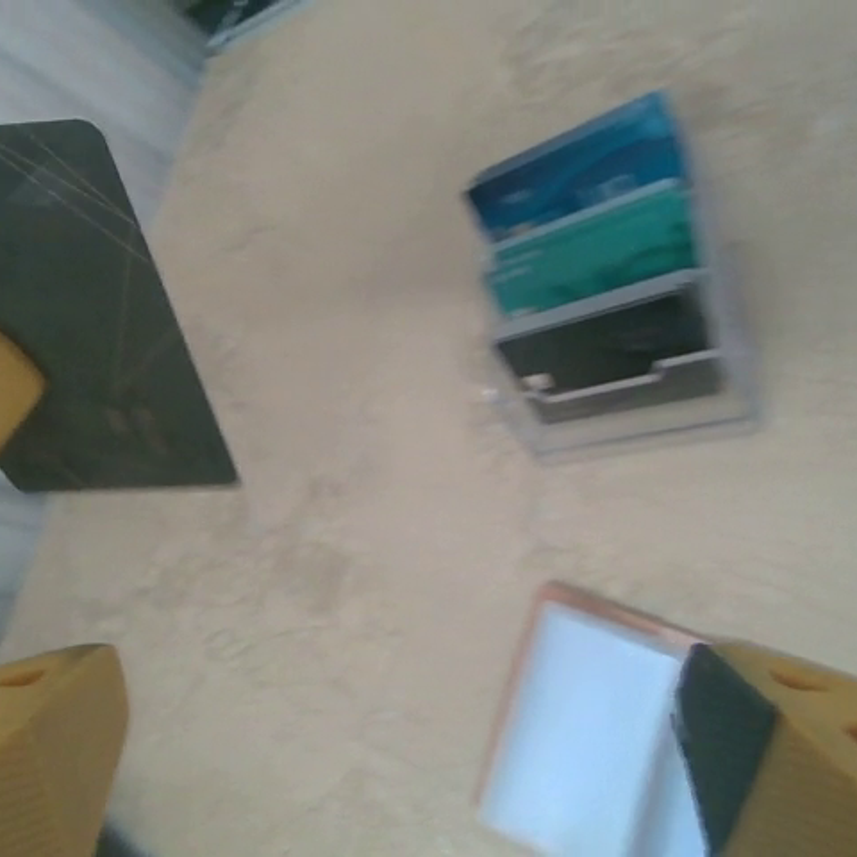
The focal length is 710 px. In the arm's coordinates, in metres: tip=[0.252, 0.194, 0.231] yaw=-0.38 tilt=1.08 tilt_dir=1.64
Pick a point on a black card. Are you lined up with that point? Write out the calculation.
Black card: pixel (2, 227)
Going straight down, the gripper lands at: (804, 732)
Offset right in the image ≈ -0.044 m
Offset up in the image ≈ 0.067 m
Image right, in the arm's axes = (cos(yaw), sin(yaw)) = (cos(-0.38), sin(-0.38)) = (0.929, -0.371)
Image up, in the arm's axes = (-sin(yaw), cos(yaw)) = (0.371, 0.929)
Move = offset right × image right + offset up × image up = -0.044 × (0.929, -0.371) + 0.067 × (0.371, 0.929) = (-0.016, 0.079) m
Goal = tip + move = (0.252, 0.194) + (-0.016, 0.079) = (0.236, 0.273) m
Distance to move = √((-0.016)² + 0.079²) = 0.081 m
Lined up (within 0.02 m)? 0.081 ≥ 0.02, so no
